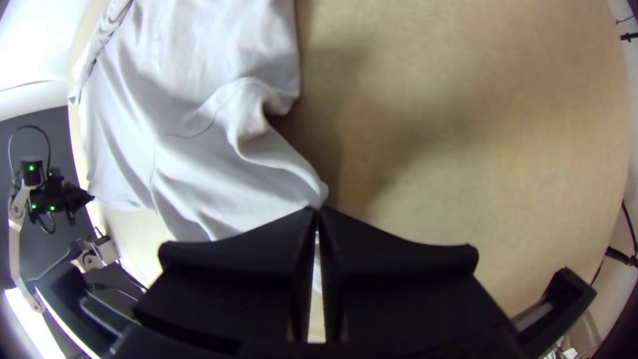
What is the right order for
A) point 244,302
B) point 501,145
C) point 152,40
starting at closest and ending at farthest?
point 244,302 → point 501,145 → point 152,40

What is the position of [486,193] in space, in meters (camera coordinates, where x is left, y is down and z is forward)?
(-0.106, 0.026, 0.113)

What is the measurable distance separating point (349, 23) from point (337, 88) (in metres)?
0.042

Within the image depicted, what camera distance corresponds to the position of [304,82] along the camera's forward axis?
0.441ft

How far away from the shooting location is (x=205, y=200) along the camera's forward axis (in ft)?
0.526

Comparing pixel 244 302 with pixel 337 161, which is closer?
pixel 244 302

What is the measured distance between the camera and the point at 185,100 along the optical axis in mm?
158

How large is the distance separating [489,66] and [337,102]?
97mm

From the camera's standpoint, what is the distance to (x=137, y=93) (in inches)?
6.55

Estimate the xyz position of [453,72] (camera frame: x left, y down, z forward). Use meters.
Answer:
(-0.077, -0.045, 0.107)

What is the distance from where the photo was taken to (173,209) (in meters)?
0.181

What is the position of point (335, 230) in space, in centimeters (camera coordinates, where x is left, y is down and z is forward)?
(-0.5, 2.5, 6.9)

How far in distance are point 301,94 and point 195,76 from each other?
0.088 m

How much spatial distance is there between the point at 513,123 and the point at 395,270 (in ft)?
0.418

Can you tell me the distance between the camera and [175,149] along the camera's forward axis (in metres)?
0.154

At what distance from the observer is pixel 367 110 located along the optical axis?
128mm

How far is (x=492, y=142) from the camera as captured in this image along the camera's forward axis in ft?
0.351

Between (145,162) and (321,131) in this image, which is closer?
(321,131)

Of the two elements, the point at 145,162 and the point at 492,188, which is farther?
the point at 145,162

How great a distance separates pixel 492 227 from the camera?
0.115m

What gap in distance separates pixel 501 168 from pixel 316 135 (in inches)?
4.76

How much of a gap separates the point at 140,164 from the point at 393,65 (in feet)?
0.834

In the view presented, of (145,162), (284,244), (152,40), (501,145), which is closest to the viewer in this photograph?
(284,244)
